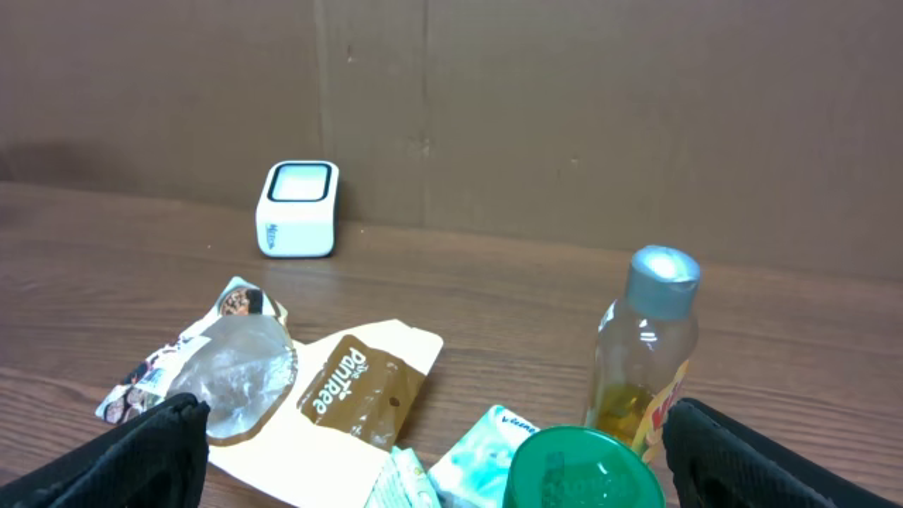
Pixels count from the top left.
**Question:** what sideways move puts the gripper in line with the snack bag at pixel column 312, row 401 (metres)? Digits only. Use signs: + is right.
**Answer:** -0.084

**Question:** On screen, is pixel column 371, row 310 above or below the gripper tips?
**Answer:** above

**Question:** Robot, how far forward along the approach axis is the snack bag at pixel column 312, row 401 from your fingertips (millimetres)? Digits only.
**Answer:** 144

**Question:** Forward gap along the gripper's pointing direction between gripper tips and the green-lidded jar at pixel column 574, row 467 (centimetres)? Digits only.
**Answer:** 7.3

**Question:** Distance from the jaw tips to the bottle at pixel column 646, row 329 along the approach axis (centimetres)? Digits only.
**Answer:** 11.4

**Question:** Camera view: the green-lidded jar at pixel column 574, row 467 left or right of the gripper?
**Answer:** right

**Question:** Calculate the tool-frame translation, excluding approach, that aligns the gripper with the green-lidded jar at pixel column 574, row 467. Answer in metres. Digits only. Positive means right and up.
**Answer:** [0.056, -0.101]

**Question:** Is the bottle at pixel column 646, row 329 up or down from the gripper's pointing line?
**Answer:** down

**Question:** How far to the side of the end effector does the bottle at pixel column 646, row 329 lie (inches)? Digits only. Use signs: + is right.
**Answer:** 3.8

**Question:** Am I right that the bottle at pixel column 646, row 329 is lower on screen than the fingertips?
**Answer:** no

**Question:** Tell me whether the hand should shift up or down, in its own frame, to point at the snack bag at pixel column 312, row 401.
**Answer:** down

